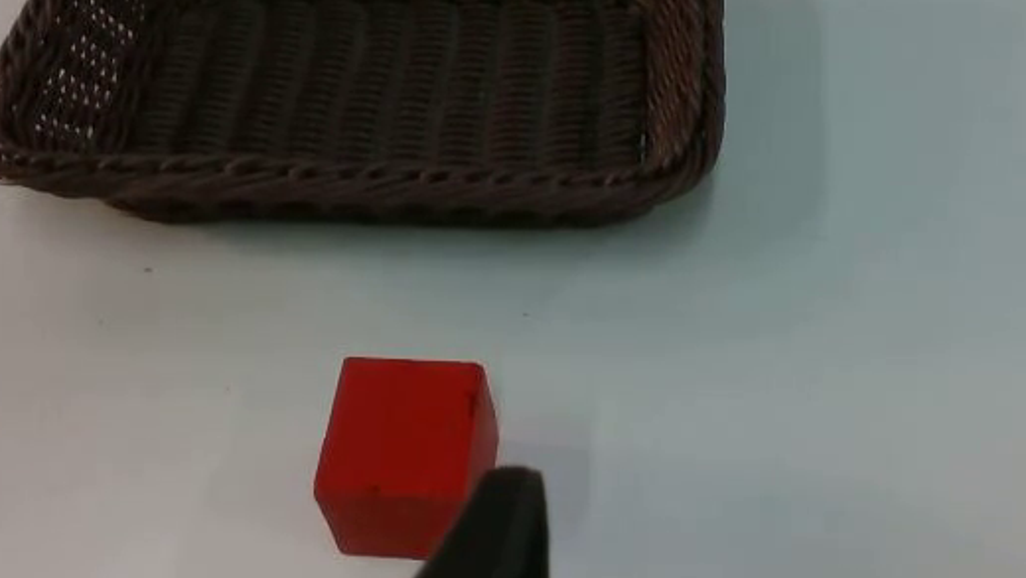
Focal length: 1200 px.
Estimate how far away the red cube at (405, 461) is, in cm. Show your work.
Physical span ≈ 6.6 cm
Endpoints: (400, 557), (411, 362)
Apparent span = √((411 - 400)² + (557 - 362)²) = 195 px
Depth = focal length · physical span / apparent span = 1200 · 6.6 / 195 = 40.6 cm
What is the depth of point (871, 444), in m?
0.429
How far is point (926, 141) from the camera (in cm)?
52.3
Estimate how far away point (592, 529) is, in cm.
41.4
